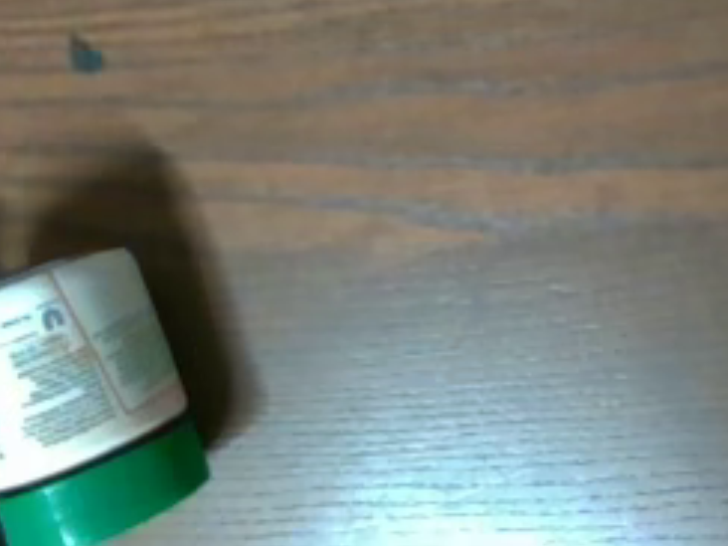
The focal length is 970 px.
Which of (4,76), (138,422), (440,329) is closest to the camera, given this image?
(138,422)

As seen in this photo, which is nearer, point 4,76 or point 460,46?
point 460,46

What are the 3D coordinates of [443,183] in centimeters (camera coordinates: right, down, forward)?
(2.7, -3.0, 32.1)

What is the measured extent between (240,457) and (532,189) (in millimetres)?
140

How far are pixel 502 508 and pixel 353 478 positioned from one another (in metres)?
0.053

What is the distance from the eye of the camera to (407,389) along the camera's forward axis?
0.334 meters

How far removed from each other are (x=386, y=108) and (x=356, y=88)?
12 millimetres

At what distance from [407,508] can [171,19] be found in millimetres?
188

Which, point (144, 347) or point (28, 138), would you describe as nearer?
point (144, 347)

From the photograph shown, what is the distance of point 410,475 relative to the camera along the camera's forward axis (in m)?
0.338

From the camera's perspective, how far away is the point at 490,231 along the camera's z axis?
0.319 metres

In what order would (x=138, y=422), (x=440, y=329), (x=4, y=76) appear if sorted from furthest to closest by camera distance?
(x=4, y=76)
(x=440, y=329)
(x=138, y=422)

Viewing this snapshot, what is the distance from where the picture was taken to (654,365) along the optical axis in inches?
12.20

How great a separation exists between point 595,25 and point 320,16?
0.092m

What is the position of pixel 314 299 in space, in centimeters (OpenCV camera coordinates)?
(-1.6, 0.9, 33.9)

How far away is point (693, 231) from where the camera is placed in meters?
0.301

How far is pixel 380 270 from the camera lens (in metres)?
0.331

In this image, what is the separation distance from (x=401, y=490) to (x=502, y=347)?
62mm

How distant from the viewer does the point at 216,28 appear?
1.102 feet

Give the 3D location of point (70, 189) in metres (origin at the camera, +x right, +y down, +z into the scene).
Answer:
(-0.104, -0.031, 0.359)

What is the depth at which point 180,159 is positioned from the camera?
0.346 m

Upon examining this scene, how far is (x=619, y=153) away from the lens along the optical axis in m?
0.304

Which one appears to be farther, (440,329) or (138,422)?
(440,329)
